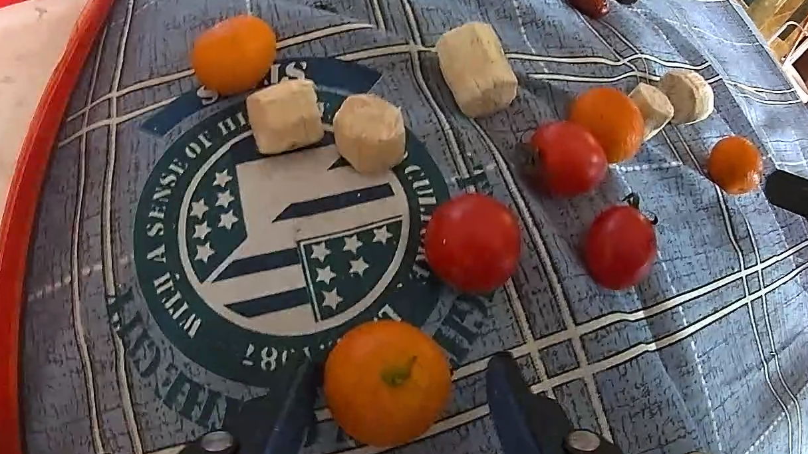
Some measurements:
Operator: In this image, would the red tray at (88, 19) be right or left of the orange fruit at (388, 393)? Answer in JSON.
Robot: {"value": "left"}
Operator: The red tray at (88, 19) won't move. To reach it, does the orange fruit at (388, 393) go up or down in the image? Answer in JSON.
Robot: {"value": "up"}
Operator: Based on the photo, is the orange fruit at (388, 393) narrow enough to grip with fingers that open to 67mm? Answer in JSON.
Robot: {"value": true}
